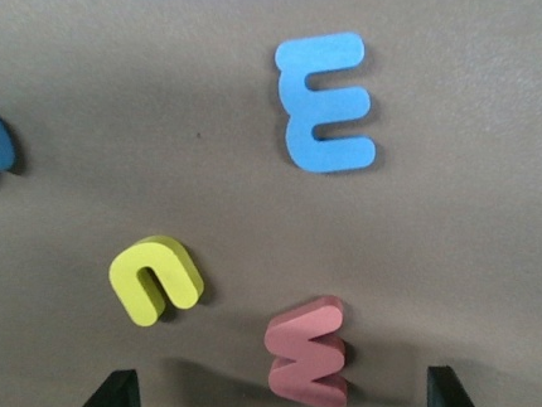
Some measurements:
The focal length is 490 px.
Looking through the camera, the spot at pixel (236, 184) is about 14.8 centimeters away.
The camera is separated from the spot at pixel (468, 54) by 13.1 centimeters.
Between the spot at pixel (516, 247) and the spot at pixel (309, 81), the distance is 7.9 centimeters.
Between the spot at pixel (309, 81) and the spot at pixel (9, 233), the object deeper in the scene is the spot at pixel (9, 233).
